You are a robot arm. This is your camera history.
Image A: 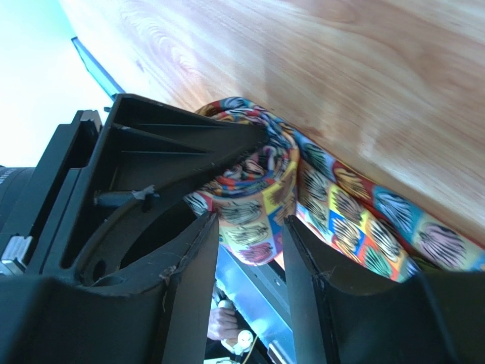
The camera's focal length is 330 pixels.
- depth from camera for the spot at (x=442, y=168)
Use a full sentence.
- The camera is separated from the spot at (x=442, y=168) by 106 millimetres.
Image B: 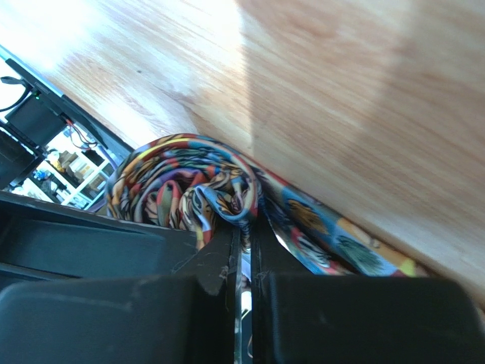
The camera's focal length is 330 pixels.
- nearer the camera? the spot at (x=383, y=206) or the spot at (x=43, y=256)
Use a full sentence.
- Looking at the spot at (x=383, y=206) and the spot at (x=43, y=256), the camera sits closer to the spot at (x=383, y=206).
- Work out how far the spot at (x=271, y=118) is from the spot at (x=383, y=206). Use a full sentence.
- The direct distance between the spot at (x=271, y=118) and the spot at (x=383, y=206) works out to 36 millimetres.
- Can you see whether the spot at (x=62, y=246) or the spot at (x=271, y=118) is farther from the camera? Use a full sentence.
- Out of the spot at (x=62, y=246) and the spot at (x=271, y=118), the one further from the camera is the spot at (x=62, y=246).
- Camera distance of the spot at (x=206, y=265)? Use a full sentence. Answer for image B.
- The spot at (x=206, y=265) lies at roughly 85 millimetres from the camera.
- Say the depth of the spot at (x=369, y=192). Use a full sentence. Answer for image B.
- From the look of it, the spot at (x=369, y=192) is 79 millimetres from the camera.
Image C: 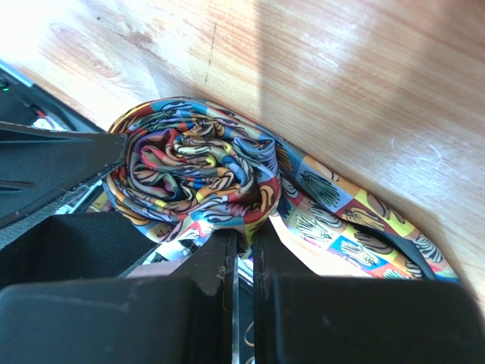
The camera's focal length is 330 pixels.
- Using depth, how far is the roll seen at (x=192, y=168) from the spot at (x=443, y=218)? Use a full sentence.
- Between the roll seen at (x=192, y=168) and the spot at (x=443, y=218), the distance is 85 millimetres.
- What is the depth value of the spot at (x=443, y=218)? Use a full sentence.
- The depth of the spot at (x=443, y=218) is 95 millimetres.
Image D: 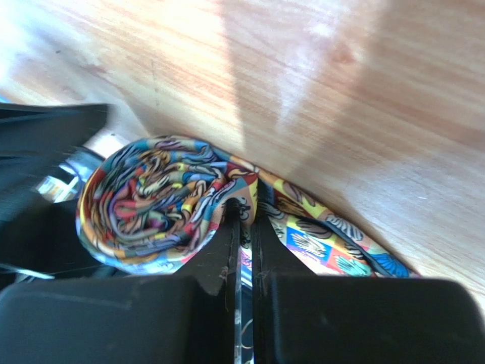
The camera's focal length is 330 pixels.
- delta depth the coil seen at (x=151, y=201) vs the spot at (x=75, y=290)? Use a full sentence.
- The depth offset of the coil seen at (x=151, y=201) relative to the spot at (x=75, y=290) is 104 millimetres.
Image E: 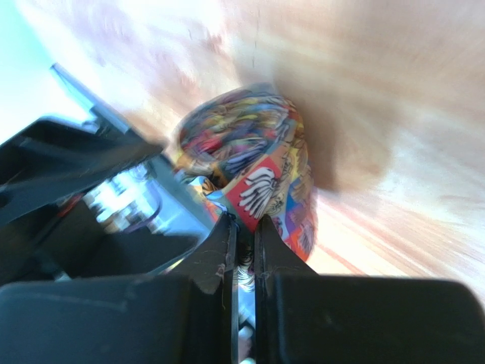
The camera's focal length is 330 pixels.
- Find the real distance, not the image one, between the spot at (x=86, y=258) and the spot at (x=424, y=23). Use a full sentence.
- The 3D distance between the spot at (x=86, y=258) and the spot at (x=424, y=23) comes to 241 millimetres.
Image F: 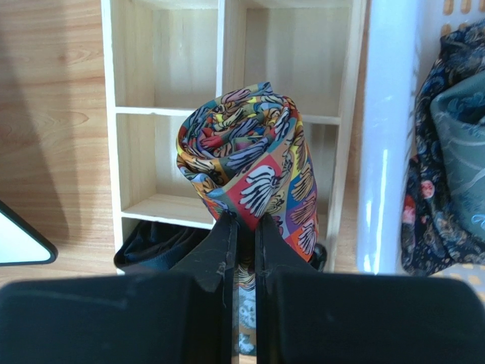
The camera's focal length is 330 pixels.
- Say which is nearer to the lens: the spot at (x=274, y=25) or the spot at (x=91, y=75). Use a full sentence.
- Of the spot at (x=274, y=25) and the spot at (x=91, y=75), the shallower in depth is the spot at (x=274, y=25).
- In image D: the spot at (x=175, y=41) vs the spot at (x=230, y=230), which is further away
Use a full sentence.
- Of the spot at (x=175, y=41) and the spot at (x=230, y=230), the one sitting further away is the spot at (x=230, y=230).
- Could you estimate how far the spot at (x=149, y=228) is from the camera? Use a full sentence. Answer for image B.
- From where the picture was taken, the spot at (x=149, y=228) is about 117 millimetres away.
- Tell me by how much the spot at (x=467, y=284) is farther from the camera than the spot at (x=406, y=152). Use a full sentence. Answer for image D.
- The distance from the camera to the spot at (x=467, y=284) exceeds that to the spot at (x=406, y=152) by 41 millimetres.
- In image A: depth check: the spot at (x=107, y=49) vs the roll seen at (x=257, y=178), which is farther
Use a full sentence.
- Of the two, the spot at (x=107, y=49) and the roll seen at (x=257, y=178), the farther is the spot at (x=107, y=49).
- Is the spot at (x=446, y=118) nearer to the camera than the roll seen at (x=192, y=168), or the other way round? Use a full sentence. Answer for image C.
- Of the roll seen at (x=192, y=168) and the spot at (x=446, y=118), nearest the camera position is the spot at (x=446, y=118).
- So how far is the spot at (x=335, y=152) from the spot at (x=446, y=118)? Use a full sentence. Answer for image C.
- The distance of the spot at (x=335, y=152) from the spot at (x=446, y=118) is about 39 millimetres.
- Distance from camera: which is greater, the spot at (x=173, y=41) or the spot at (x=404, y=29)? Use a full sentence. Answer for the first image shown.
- Of the spot at (x=173, y=41) and the spot at (x=404, y=29), the one with the larger depth is the spot at (x=173, y=41).
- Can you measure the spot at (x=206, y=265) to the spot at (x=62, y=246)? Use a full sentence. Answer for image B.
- distance from the spot at (x=206, y=265) to the spot at (x=62, y=246) is roughly 64 millimetres
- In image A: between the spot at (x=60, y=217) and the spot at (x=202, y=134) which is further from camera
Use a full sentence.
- In terms of distance to the camera, between the spot at (x=60, y=217) and the spot at (x=202, y=134) the larger belongs to the spot at (x=202, y=134).
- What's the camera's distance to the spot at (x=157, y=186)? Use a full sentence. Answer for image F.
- The spot at (x=157, y=186) appears at a camera distance of 294 millimetres.
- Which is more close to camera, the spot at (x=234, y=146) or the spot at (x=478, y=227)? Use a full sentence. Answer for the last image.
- Checking the spot at (x=234, y=146) against the spot at (x=478, y=227), the one with less depth is the spot at (x=234, y=146).
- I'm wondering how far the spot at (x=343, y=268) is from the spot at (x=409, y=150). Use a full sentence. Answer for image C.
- The spot at (x=409, y=150) and the spot at (x=343, y=268) are 137 millimetres apart.
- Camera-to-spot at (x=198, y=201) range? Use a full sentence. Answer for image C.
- From the lens, the spot at (x=198, y=201) is about 121 millimetres away.
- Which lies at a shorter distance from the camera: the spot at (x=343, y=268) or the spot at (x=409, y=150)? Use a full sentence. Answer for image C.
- Out of the spot at (x=343, y=268) and the spot at (x=409, y=150), closest to the camera is the spot at (x=409, y=150).
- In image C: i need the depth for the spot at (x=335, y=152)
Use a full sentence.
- The distance from the camera to the spot at (x=335, y=152) comes out to 103 millimetres.
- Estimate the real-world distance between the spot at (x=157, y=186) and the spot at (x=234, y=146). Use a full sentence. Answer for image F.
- The spot at (x=157, y=186) and the spot at (x=234, y=146) are 178 millimetres apart.
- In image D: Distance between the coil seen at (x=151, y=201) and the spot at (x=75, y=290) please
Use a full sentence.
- The spot at (x=75, y=290) lies at a distance from the coil seen at (x=151, y=201) of about 106 millimetres.
